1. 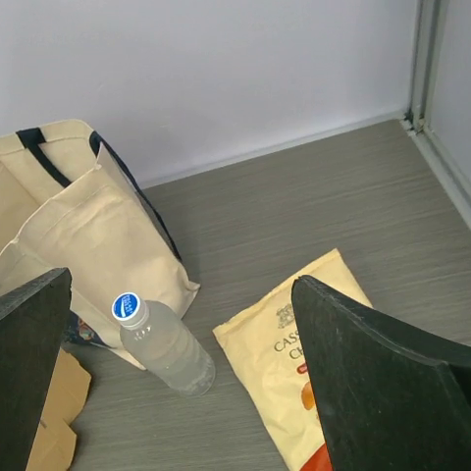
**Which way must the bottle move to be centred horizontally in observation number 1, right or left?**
right

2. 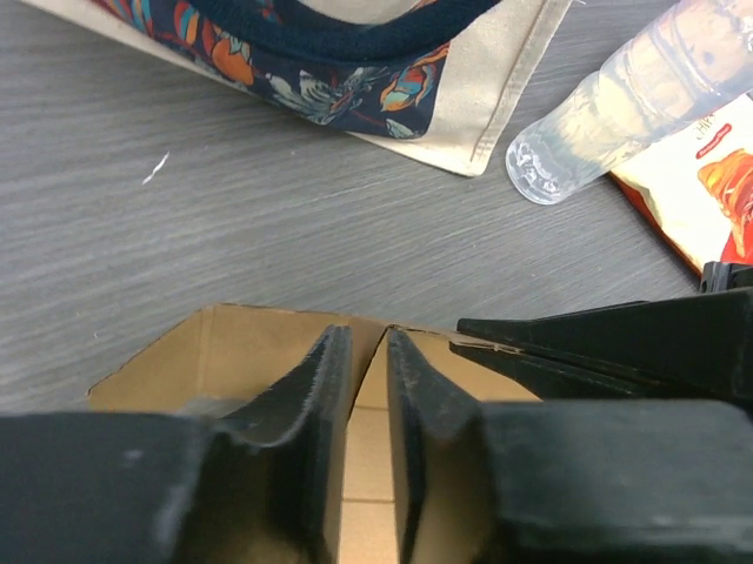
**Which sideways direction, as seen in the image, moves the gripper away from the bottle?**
left

